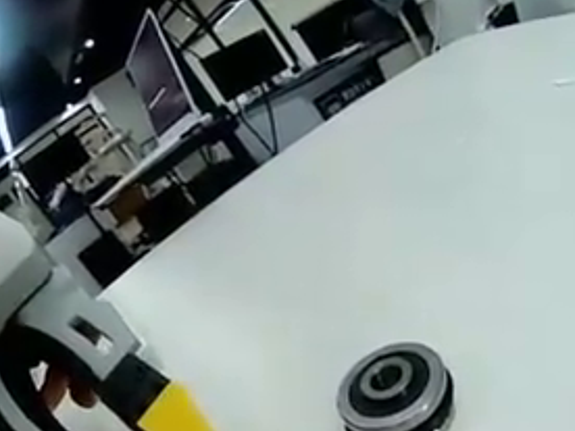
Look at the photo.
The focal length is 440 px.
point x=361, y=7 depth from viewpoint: 2961 millimetres.
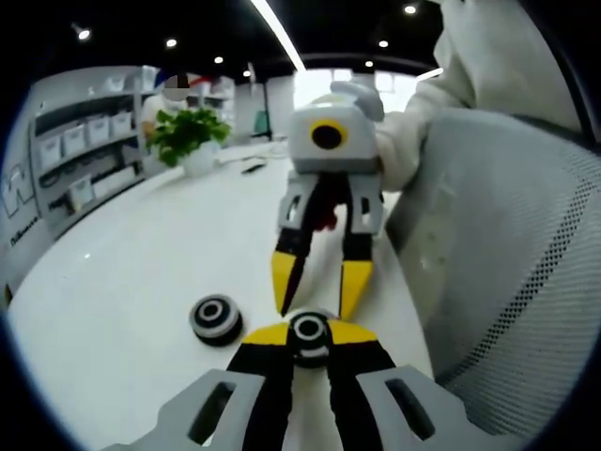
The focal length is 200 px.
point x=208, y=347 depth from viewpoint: 123 millimetres.
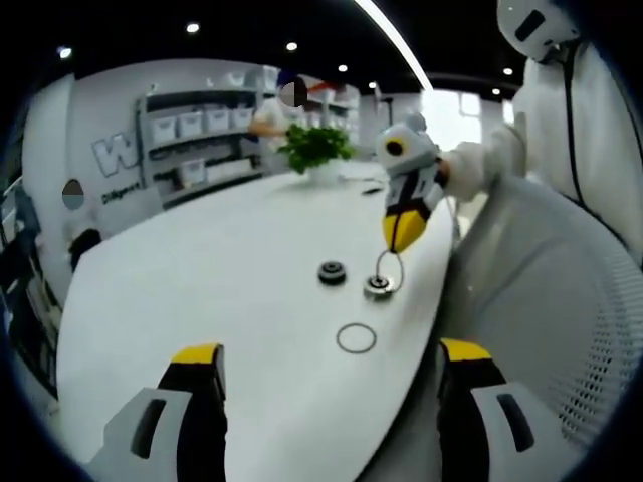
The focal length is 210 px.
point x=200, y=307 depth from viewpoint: 269 millimetres.
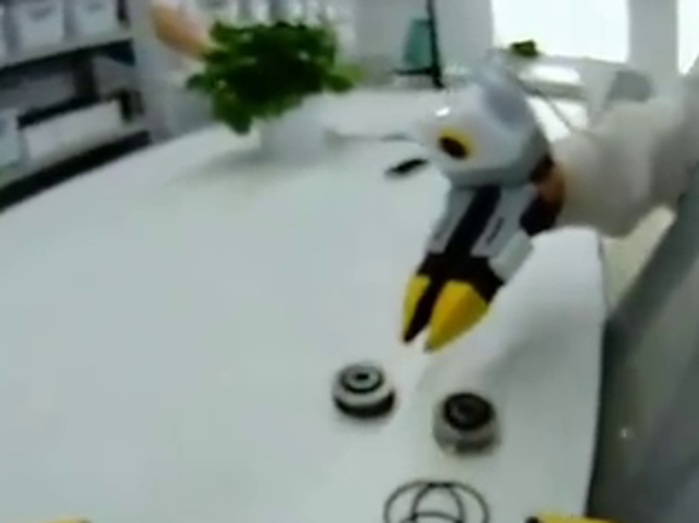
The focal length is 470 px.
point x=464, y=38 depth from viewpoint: 4662 millimetres.
